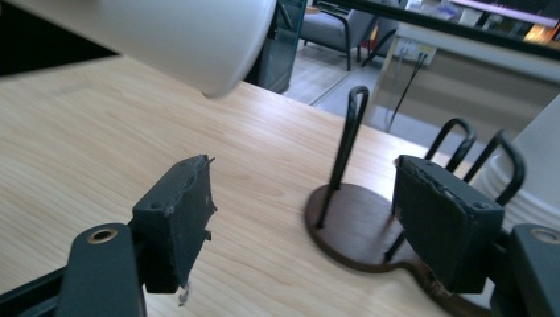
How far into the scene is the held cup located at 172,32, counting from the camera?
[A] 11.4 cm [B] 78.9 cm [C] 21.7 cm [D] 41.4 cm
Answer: [A] 11.4 cm
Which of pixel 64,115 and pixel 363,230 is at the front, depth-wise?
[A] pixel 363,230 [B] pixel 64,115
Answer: [A] pixel 363,230
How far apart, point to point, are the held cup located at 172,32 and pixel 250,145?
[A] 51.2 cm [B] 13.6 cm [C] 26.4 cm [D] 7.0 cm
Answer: [C] 26.4 cm
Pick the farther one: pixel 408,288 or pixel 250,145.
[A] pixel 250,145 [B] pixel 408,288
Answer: [A] pixel 250,145
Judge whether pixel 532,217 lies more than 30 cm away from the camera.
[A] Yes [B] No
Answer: [B] No
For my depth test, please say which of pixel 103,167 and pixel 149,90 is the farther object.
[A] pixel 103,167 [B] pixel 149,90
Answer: [B] pixel 149,90
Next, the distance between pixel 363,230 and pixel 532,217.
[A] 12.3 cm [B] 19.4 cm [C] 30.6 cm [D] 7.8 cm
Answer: [A] 12.3 cm
